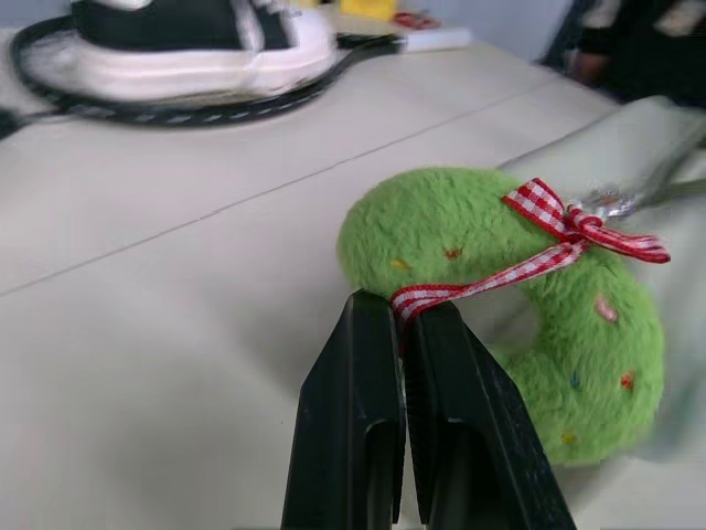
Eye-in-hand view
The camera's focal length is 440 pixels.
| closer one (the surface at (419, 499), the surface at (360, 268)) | the surface at (419, 499) |
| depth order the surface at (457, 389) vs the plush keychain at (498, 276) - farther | the plush keychain at (498, 276) |
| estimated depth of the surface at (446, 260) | 90 mm |
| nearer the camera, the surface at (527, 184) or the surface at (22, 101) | the surface at (527, 184) |
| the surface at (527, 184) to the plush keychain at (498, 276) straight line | 23 mm |
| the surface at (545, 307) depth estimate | 93 mm |
